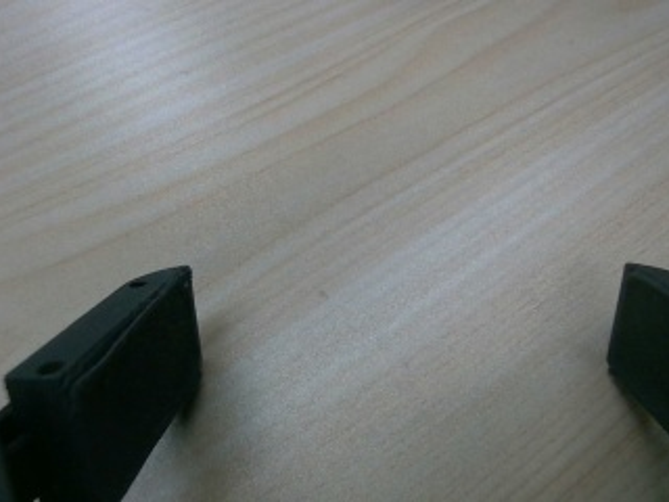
Estimate the camera's range to pixel (358, 348). Tell me briefly.
Answer: Depth: 10.2 centimeters.
From the camera, how far is pixel (584, 218)? Answer in a sentence.
Answer: The camera is 11.4 centimeters from pixel (584, 218).
Pixel (310, 53) further away than pixel (237, 390)?
Answer: Yes.
Can you tell if pixel (216, 375) is more than 30 centimeters away from the camera?
Answer: No.
If I'm looking through this camera, how far away is pixel (254, 289)? Tell me briefly.
Answer: Around 11.0 centimeters.
Please estimate how far pixel (358, 348) lies from pixel (310, 53). Tell me briefly.
Answer: Straight line: 9.8 centimeters.
Quick one: depth of pixel (38, 26)? Answer in a sentence.
Answer: It's roughly 16.0 centimeters from the lens.
What is the Euclidean distance between pixel (584, 218) and pixel (237, 390)? Tell me briefly.
Answer: 9.5 centimeters or so.
